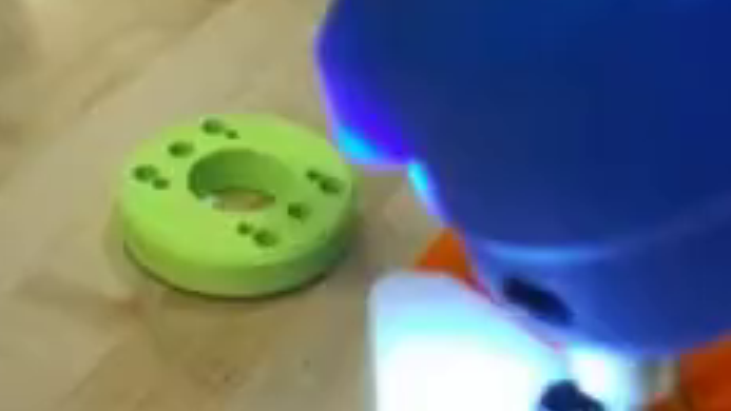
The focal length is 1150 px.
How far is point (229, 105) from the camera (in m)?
0.497
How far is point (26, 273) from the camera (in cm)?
40.9
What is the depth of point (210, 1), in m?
0.570
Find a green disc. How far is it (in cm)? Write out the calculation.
Position in the image: (238, 184)
Opposite edges: (118, 205), (352, 205)
Apparent size = 352 - 118 = 234 px
True size ≈ 8.4 cm
Distance from the camera = focal length * true size / apparent size = 1150 * 8.4 / 234 = 41.3 cm
